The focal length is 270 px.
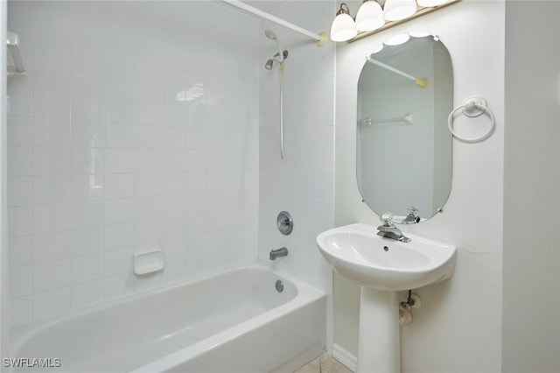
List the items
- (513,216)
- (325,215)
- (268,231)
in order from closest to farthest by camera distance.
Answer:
1. (513,216)
2. (325,215)
3. (268,231)

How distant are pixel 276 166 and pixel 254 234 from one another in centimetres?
62

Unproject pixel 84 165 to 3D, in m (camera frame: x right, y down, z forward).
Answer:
(-1.11, -0.12, 1.52)

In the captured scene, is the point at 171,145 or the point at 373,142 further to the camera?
the point at 171,145

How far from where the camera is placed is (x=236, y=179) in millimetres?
2145

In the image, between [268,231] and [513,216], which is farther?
[268,231]

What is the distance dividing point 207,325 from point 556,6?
2646mm

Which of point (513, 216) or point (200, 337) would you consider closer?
point (513, 216)

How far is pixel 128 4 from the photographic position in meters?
1.62

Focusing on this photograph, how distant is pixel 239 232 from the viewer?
2178 millimetres

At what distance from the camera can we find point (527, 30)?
1.11 m

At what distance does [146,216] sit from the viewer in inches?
68.2

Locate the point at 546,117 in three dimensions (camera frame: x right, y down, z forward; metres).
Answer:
(1.20, -0.31, 1.21)

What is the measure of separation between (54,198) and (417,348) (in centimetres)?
202

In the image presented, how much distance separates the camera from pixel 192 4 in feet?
6.14

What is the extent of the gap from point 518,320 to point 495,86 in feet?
3.13

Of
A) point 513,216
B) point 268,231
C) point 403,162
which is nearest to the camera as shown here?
point 513,216

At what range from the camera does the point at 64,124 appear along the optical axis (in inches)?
57.2

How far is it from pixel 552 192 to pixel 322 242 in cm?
109

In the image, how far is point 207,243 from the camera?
201cm

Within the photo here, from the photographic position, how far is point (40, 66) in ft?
4.55

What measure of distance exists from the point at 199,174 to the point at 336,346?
1459 millimetres

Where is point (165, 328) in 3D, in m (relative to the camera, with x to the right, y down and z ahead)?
(-0.74, 0.92, 1.74)
